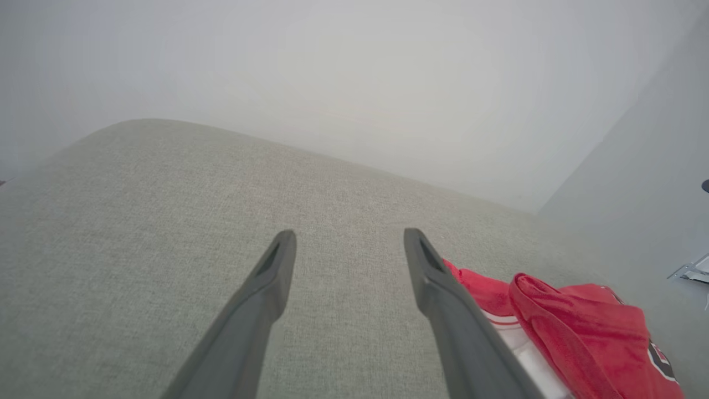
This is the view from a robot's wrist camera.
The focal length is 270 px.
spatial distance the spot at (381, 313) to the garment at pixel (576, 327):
137 millimetres
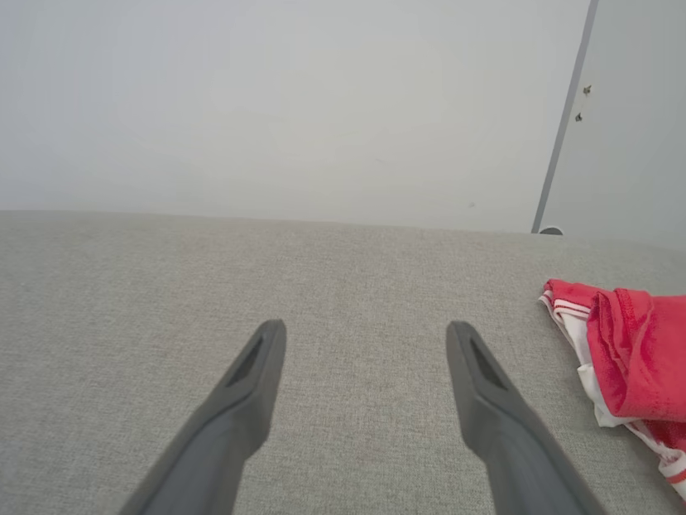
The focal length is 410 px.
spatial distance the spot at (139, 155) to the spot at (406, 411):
612 millimetres
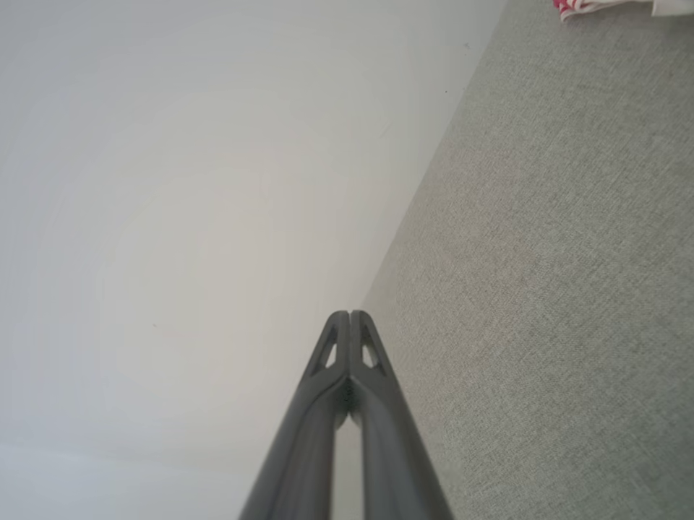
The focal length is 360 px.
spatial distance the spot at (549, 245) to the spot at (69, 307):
720 millimetres
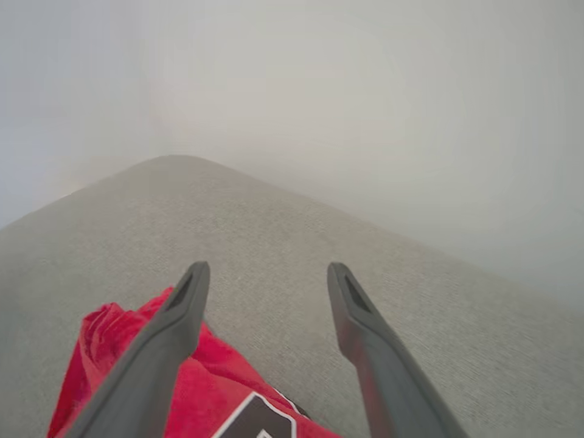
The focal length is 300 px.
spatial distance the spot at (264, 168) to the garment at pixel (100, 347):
606 millimetres
